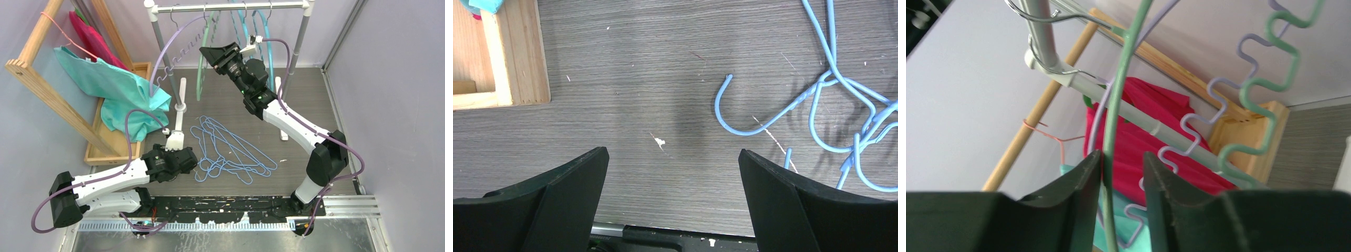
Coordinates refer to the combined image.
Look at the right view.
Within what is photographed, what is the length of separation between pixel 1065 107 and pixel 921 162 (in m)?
0.388

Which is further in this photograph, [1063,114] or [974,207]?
[1063,114]

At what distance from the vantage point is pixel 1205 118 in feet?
2.585

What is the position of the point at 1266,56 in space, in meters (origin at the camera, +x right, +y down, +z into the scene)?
(0.309, -0.160, 0.494)

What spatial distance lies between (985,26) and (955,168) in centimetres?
39.6

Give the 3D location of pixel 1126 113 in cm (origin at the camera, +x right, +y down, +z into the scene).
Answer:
(0.1, -2.0, 30.0)

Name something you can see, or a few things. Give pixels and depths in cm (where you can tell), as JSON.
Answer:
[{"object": "red garment", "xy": [1135, 145], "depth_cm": 50.5}, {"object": "purple hanger", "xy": [1197, 137]}]

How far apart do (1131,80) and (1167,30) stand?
177 mm

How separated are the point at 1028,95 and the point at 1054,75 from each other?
0.427 metres

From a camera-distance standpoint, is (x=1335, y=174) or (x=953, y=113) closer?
(x=1335, y=174)

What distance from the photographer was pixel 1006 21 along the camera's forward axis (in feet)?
2.125

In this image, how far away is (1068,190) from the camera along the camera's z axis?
3.25 inches

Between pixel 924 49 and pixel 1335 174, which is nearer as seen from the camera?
pixel 1335 174

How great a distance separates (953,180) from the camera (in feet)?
1.946

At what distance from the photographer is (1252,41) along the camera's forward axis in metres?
0.488

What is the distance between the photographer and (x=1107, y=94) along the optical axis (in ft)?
0.951

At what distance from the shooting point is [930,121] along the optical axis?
584 mm

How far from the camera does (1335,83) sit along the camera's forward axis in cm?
47.9
